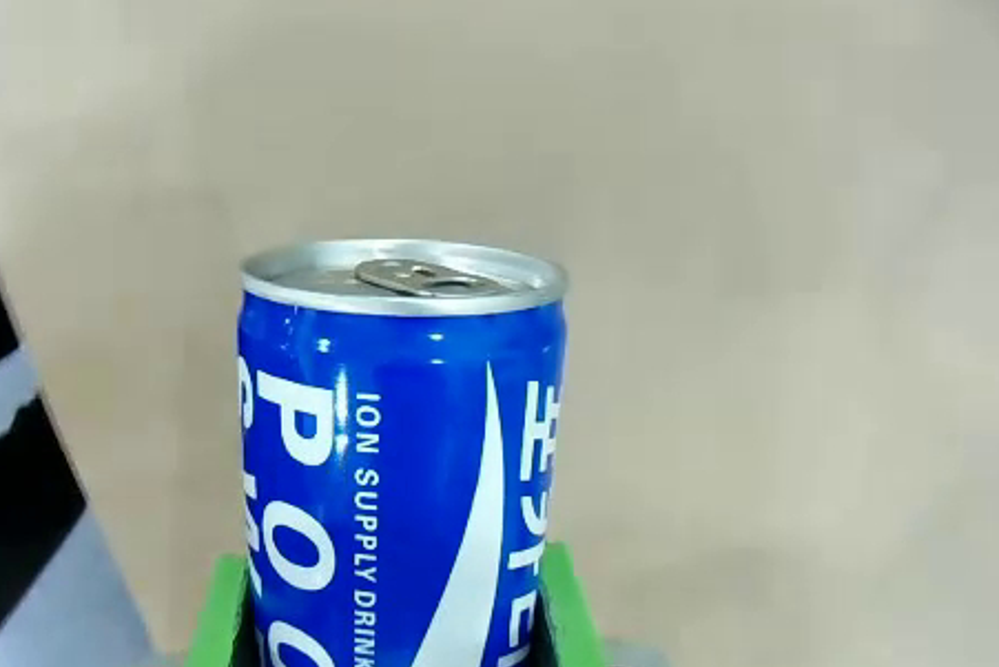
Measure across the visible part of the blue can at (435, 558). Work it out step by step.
True span ≈ 4.5 cm
Edges: (249, 550), (538, 563)
Apparent span = √((538 - 249)² + (563 - 550)²) = 289 px
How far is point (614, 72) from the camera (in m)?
0.333
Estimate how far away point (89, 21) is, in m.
0.351
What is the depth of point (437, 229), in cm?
36.5
